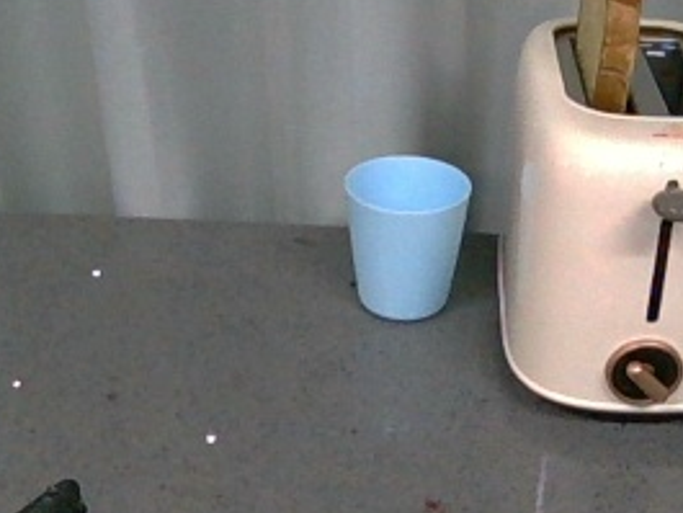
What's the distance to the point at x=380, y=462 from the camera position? 528 millimetres
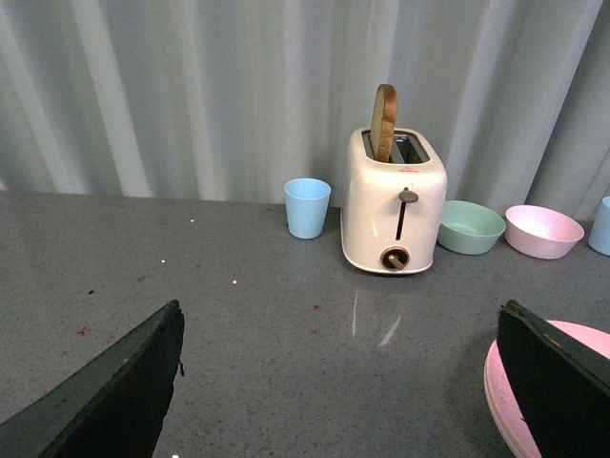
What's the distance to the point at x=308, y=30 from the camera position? 592 millimetres
